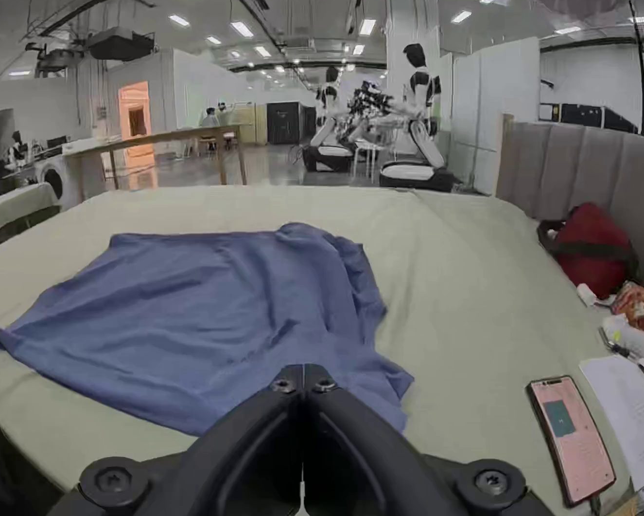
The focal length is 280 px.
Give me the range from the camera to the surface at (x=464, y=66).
Looks like 2.725 meters.
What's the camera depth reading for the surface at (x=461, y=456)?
Close to 0.194 meters.
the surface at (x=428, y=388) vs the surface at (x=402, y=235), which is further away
That's the surface at (x=402, y=235).
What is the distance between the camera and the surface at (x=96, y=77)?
It's 4.601 meters away.
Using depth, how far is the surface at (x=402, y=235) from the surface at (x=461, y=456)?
0.516 meters
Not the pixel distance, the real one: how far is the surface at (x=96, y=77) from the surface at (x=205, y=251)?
Looks like 8.514 meters.
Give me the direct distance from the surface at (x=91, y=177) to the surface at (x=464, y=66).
Best guess: 4.614 meters.
